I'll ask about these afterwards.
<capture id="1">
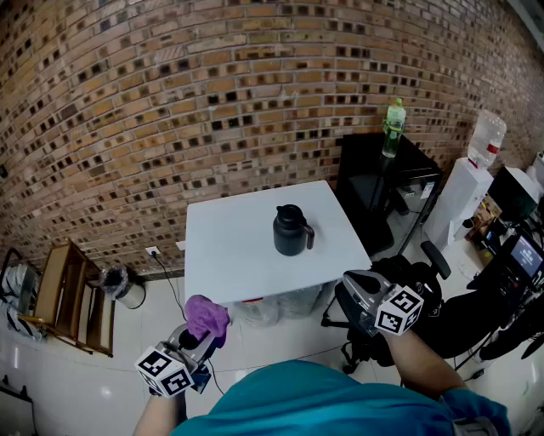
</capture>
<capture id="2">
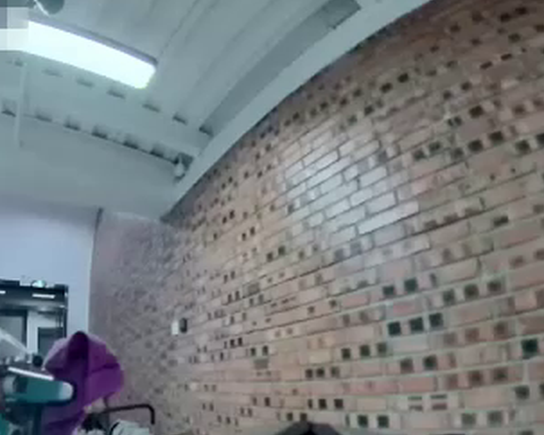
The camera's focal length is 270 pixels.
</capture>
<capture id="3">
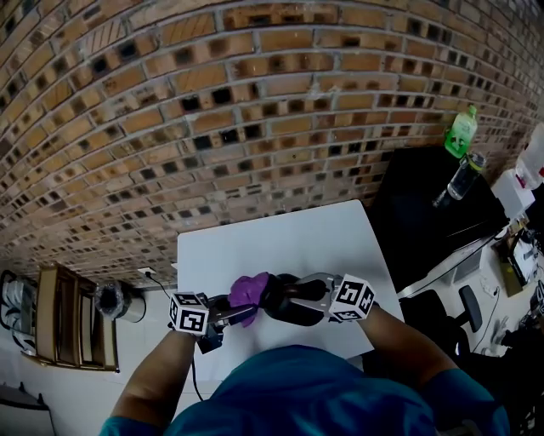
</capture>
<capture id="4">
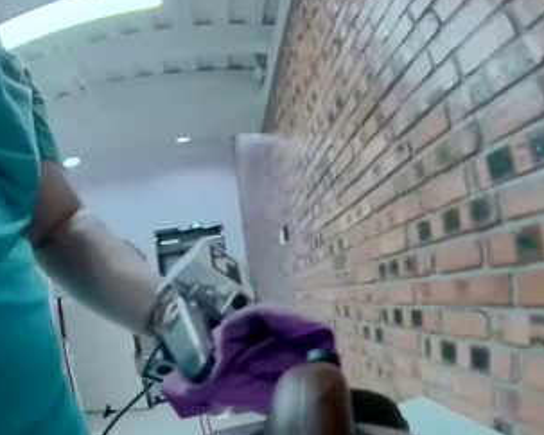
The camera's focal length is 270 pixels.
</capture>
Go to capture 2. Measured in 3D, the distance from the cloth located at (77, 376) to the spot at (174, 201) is 2.3 m.
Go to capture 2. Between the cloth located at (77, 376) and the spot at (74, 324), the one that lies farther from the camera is the spot at (74, 324).
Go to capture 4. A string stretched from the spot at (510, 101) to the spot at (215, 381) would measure 0.5 m.
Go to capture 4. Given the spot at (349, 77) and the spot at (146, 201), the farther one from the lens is the spot at (146, 201).
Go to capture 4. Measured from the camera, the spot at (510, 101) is 0.3 m away.
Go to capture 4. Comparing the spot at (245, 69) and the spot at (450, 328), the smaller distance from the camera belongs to the spot at (450, 328).
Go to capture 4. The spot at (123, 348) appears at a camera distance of 2.8 m.
